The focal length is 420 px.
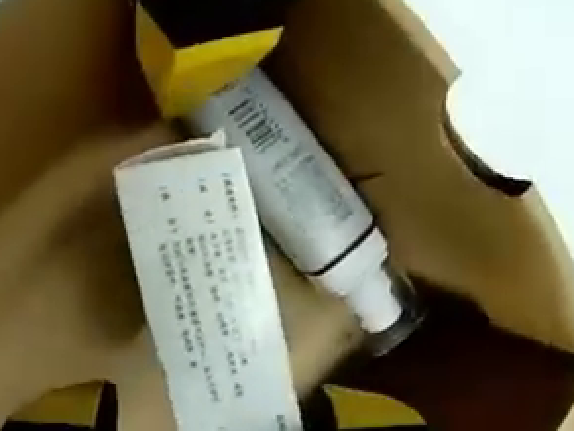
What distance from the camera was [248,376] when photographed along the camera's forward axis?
0.280 ft

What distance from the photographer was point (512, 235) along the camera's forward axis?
9.5 centimetres

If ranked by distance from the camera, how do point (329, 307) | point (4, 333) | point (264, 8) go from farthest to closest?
point (329, 307) → point (4, 333) → point (264, 8)

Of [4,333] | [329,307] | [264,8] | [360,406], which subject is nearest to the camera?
[264,8]

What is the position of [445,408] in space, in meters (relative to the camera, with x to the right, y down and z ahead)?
(0.055, 0.062, 0.119)

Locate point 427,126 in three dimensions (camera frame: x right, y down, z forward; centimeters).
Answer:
(3.4, -2.0, 9.3)

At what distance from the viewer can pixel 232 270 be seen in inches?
3.40

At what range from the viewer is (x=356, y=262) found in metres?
0.14

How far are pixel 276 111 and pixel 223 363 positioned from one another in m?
0.08

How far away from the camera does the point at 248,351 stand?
8.6 cm

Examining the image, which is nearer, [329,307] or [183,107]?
[183,107]

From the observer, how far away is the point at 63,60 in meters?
0.08

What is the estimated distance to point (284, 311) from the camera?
6.12 inches

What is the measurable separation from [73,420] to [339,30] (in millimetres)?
109

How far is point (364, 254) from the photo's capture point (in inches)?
5.37

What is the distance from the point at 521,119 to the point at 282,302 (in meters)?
0.17

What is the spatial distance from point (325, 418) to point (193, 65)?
0.09 m

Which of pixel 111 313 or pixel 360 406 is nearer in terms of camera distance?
pixel 360 406

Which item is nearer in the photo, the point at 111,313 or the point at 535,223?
the point at 535,223

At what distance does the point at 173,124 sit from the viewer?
14.4 centimetres

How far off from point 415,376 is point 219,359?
8.9cm

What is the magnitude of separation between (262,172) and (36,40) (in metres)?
0.07

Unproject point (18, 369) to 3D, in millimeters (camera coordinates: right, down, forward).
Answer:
(-96, 59, 122)
